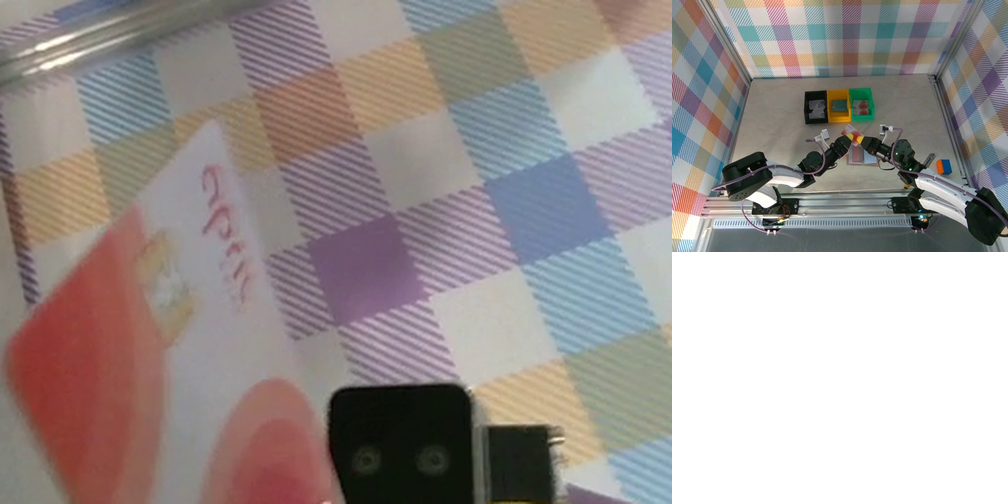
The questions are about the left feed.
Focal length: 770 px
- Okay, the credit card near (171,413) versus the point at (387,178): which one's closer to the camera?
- the credit card near (171,413)
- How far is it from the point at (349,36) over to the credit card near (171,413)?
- ~0.771 m
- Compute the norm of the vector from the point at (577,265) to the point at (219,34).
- ~0.433 m
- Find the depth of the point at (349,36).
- ~0.812 m
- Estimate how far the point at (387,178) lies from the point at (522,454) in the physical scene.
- ~0.565 m
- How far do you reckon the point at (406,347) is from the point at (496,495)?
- ~0.505 m
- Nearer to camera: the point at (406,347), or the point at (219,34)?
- the point at (406,347)
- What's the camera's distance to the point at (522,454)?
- ~0.208 m
